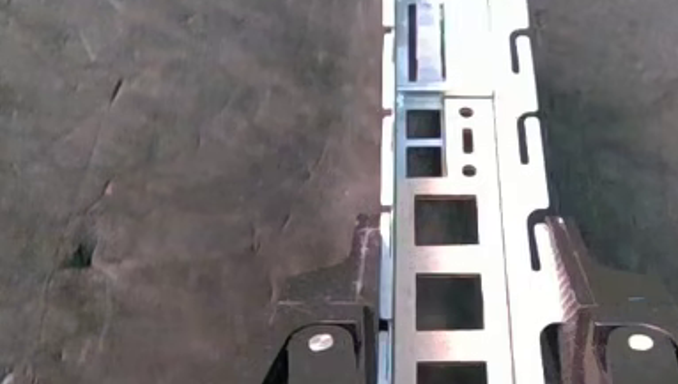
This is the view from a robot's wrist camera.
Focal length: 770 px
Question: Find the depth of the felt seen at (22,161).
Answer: 16 cm or so.

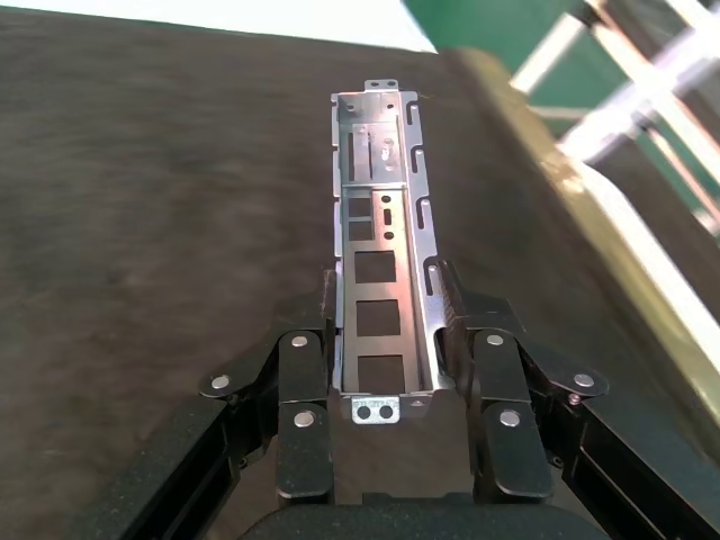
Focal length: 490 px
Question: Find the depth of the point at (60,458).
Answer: 17 cm or so.

